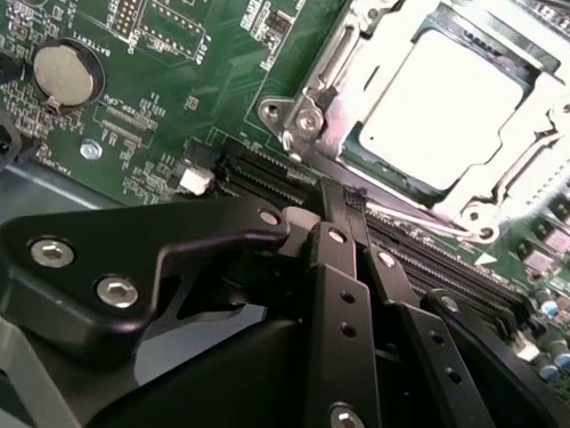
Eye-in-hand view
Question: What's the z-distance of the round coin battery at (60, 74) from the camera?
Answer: The depth of the round coin battery at (60, 74) is 6.0 in.

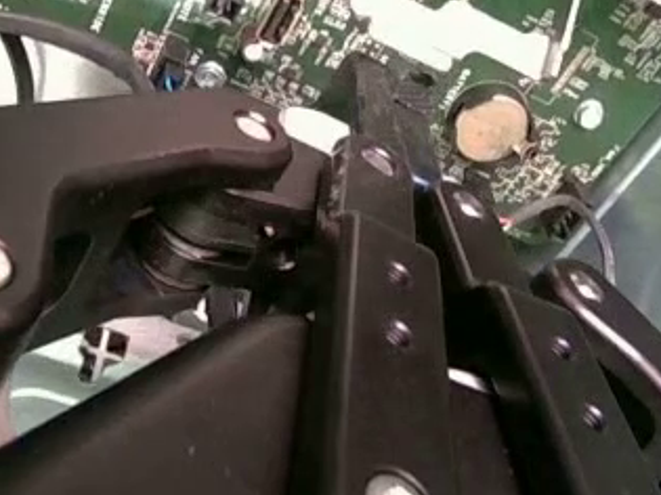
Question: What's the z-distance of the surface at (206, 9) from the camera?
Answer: The depth of the surface at (206, 9) is 7.7 in.

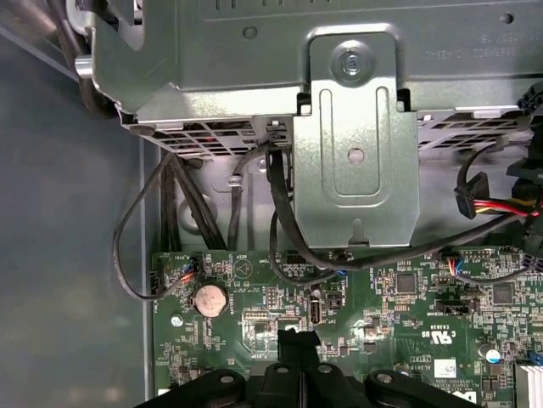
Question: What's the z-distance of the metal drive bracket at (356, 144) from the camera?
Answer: The depth of the metal drive bracket at (356, 144) is 5.2 in.

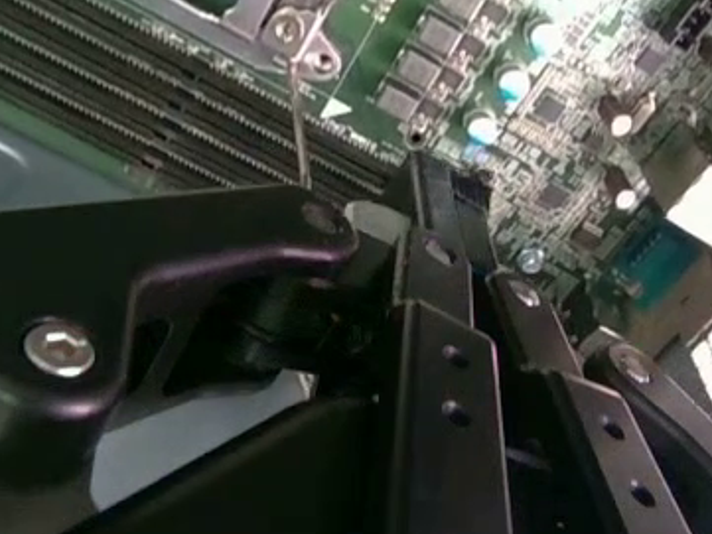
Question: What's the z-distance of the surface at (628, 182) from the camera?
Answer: The depth of the surface at (628, 182) is 8.2 in.

